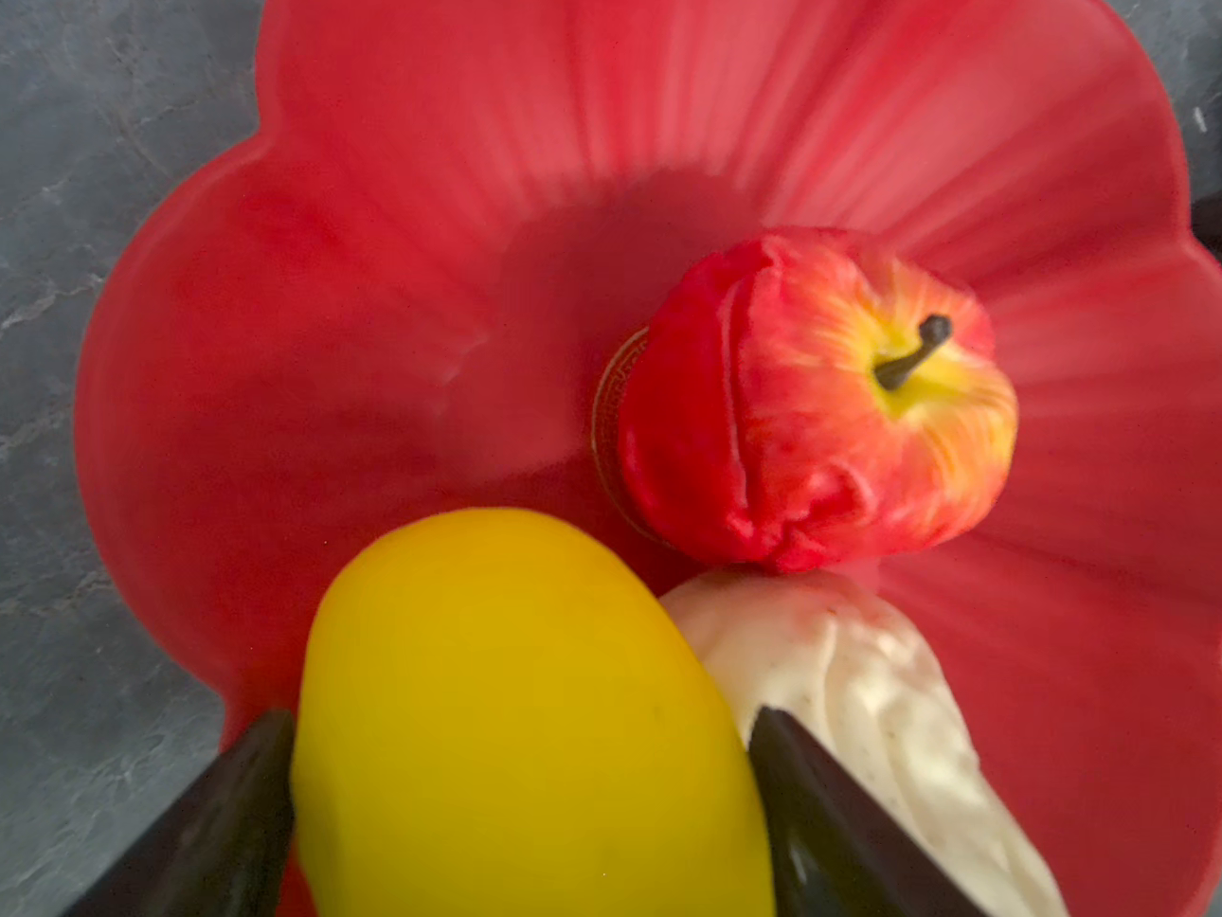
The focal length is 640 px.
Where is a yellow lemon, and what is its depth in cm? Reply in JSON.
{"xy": [524, 778], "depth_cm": 7.1}
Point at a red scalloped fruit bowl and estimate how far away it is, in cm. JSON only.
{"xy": [586, 67], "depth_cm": 15.7}
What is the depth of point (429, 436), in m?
0.154
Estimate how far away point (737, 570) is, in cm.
13.5
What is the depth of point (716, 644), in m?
0.116
